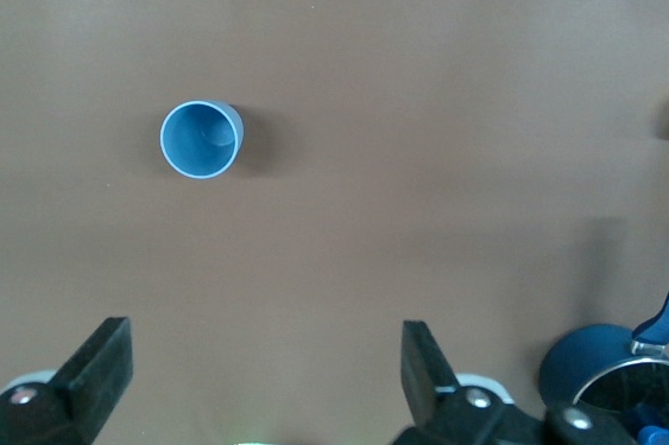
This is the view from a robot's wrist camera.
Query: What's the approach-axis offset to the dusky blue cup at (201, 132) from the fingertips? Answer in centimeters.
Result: 39.9cm along the approach axis.
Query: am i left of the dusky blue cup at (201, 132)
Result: no
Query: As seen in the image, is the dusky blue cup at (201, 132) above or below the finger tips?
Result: In the image, the dusky blue cup at (201, 132) is above the finger tips.
